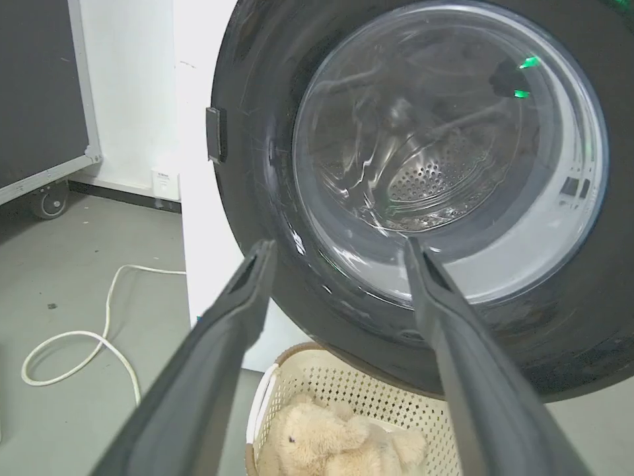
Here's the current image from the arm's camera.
Can you tell me whether the point at x=91, y=70 or the point at x=93, y=439 is closer to the camera? Tell me briefly. -> That would be the point at x=93, y=439.
Can you tell me whether the point at x=67, y=112 or the point at x=170, y=305 is closer to the camera? Tell me briefly. -> That would be the point at x=170, y=305.
Can you tell me whether the point at x=208, y=268 or the point at x=496, y=92 is closer to the camera? Tell me briefly. -> That would be the point at x=496, y=92.
depth of the point at x=159, y=323
(in centimetres) Tell me briefly. -> 74.3 cm.
Can you measure the point at x=496, y=92 to the point at x=159, y=323 in centimetres? Tell me briefly. -> I get 76.6 cm.
What is the distance between the point at x=67, y=112 and the point at x=93, y=439, measured point to point in centimetres? Tell me briefly. -> Somewhere around 88.5 cm.
